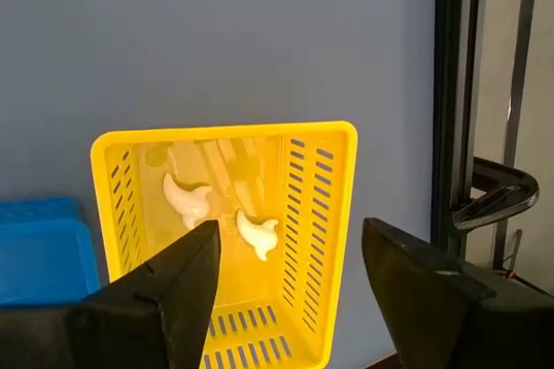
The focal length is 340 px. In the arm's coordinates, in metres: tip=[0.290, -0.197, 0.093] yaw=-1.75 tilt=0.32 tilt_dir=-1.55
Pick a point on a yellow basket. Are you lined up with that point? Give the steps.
Yellow basket: at (274, 167)
Spot straight below the gripper: (224, 166)
Offset right in the image ≈ 0.031 m
Offset up in the image ≈ -0.004 m
Image right, in the arm's axes = (cos(yaw), sin(yaw)) = (cos(-1.75), sin(-1.75)) = (-0.178, -0.984)
Image up, in the arm's axes = (-sin(yaw), cos(yaw)) = (0.984, -0.178)
Move = offset right × image right + offset up × image up = 0.031 × (-0.178, -0.984) + (-0.004) × (0.984, -0.178) = (-0.009, -0.030) m
Goal = tip + move = (0.290, -0.197) + (-0.009, -0.030) = (0.281, -0.227) m
Distance to move = √((-0.009)² + (-0.030)²) = 0.031 m
Lined up (within 0.02 m)? 0.031 ≥ 0.02, so no
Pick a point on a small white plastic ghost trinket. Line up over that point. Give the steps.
Small white plastic ghost trinket: at (189, 203)
Spot straight below the gripper: (224, 166)
Offset right in the image ≈ -0.023 m
Offset up in the image ≈ -0.018 m
Image right, in the arm's axes = (cos(yaw), sin(yaw)) = (cos(-1.75), sin(-1.75)) = (-0.178, -0.984)
Image up, in the arm's axes = (-sin(yaw), cos(yaw)) = (0.984, -0.178)
Move = offset right × image right + offset up × image up = -0.023 × (-0.178, -0.984) + (-0.018) × (0.984, -0.178) = (-0.014, 0.026) m
Goal = tip + move = (0.290, -0.197) + (-0.014, 0.026) = (0.276, -0.171) m
Distance to move = √((-0.014)² + 0.026²) = 0.030 m
Lined up to begin with (within 0.02 m)? 0.030 ≥ 0.02, so no
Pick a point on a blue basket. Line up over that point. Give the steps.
Blue basket: at (13, 257)
Spot straight below the gripper: (224, 166)
Offset right in the image ≈ -0.117 m
Offset up in the image ≈ -0.040 m
Image right, in the arm's axes = (cos(yaw), sin(yaw)) = (cos(-1.75), sin(-1.75)) = (-0.178, -0.984)
Image up, in the arm's axes = (-sin(yaw), cos(yaw)) = (0.984, -0.178)
Move = offset right × image right + offset up × image up = -0.117 × (-0.178, -0.984) + (-0.040) × (0.984, -0.178) = (-0.019, 0.122) m
Goal = tip + move = (0.290, -0.197) + (-0.019, 0.122) = (0.271, -0.075) m
Distance to move = √((-0.019)² + 0.122²) = 0.123 m
Lined up to begin with (within 0.02 m)? 0.123 ≥ 0.02, so no
